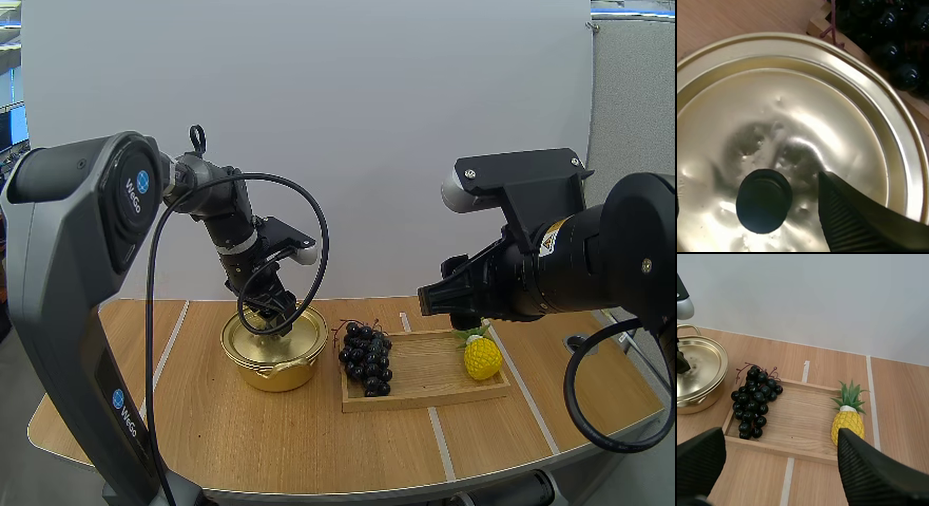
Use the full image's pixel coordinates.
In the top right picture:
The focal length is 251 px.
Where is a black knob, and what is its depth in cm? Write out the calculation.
Location: (763, 201)
Edges: (738, 190), (787, 211)
Apparent size = √((787 − 738)² + (211 − 190)²) = 53 px
Actual size ≈ 2.4 cm
Distance = focal length × actual size / apparent size = 251 × 2.4 / 53 = 11.4 cm
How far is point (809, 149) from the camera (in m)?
0.133
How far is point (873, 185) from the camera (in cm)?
13.5
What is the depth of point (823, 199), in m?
0.112
